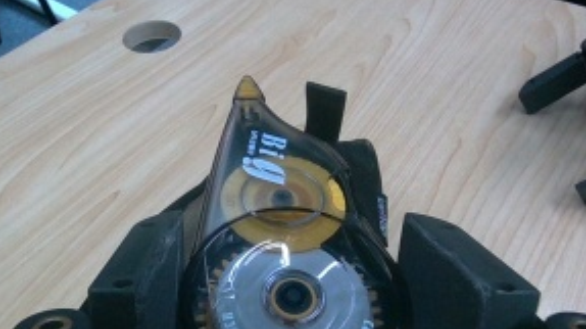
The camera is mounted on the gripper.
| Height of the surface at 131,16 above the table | 0cm |
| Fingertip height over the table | 11cm |
